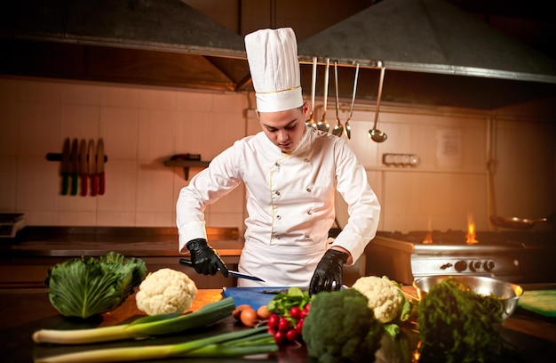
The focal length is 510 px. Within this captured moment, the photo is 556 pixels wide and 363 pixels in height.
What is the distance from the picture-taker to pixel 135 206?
12.8 feet

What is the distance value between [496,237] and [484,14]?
192 centimetres

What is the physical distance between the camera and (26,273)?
3082 mm

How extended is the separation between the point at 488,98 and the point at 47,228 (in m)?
3.59

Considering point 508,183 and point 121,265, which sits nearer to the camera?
point 121,265

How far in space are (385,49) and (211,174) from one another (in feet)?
4.38

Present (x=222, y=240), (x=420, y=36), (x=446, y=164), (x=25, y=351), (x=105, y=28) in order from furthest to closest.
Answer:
(x=446, y=164), (x=222, y=240), (x=420, y=36), (x=105, y=28), (x=25, y=351)

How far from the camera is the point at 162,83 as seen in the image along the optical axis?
378 cm

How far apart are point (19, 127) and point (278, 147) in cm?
236

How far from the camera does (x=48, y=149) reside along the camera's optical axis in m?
3.76

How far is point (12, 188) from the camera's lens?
3713mm

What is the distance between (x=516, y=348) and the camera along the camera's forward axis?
4.55 ft

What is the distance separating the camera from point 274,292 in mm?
1816

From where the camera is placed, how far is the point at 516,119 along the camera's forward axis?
4668mm

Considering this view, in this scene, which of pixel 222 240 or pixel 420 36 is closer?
pixel 420 36

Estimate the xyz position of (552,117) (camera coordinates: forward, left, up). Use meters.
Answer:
(4.75, -2.54, 0.59)

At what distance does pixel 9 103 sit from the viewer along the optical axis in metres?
3.69

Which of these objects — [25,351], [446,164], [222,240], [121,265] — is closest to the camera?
[25,351]

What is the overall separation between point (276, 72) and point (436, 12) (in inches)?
67.5

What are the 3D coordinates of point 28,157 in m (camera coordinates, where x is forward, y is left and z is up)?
(3.74, 1.82, 0.17)

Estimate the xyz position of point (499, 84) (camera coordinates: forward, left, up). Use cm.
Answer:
(387, -168, 73)

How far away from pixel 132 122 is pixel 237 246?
1.28 m

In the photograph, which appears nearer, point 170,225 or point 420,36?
point 420,36
